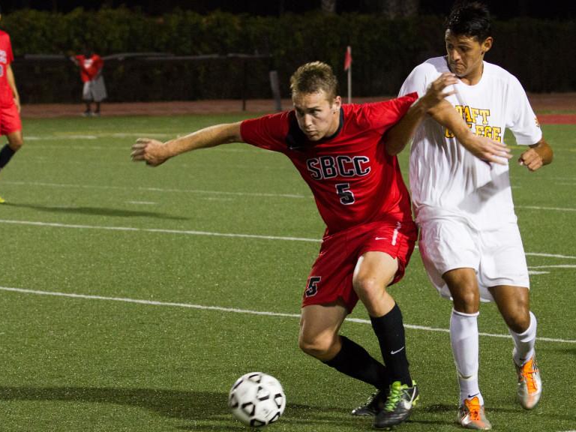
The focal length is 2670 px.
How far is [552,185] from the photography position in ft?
109

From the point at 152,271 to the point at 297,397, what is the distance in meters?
8.00

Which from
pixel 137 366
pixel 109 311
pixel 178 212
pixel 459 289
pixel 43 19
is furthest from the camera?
pixel 43 19

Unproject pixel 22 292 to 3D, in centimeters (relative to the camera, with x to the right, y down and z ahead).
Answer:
(-187, 54, 1882)

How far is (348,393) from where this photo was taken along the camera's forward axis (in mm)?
12882

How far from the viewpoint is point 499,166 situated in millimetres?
12170

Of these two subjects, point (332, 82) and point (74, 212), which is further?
point (74, 212)

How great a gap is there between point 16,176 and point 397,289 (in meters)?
19.0

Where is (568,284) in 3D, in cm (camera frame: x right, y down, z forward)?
(199, 49, 1895)

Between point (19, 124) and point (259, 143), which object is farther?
point (19, 124)

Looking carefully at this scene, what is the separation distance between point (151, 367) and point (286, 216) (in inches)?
525

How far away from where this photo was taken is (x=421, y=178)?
12.2 metres

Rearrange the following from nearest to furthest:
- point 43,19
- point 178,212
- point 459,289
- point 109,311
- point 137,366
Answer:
1. point 459,289
2. point 137,366
3. point 109,311
4. point 178,212
5. point 43,19

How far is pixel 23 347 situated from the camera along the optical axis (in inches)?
593

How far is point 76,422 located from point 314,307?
4.00ft

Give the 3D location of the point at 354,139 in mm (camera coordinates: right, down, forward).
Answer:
(298, -345, 12000)

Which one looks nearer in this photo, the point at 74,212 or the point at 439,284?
the point at 439,284

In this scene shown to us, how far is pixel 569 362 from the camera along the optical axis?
14.0m

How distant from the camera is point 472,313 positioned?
1149cm

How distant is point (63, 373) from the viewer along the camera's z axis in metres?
13.8

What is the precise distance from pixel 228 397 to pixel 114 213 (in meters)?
15.9

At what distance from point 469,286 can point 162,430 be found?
1.46 m

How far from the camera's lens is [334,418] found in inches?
468
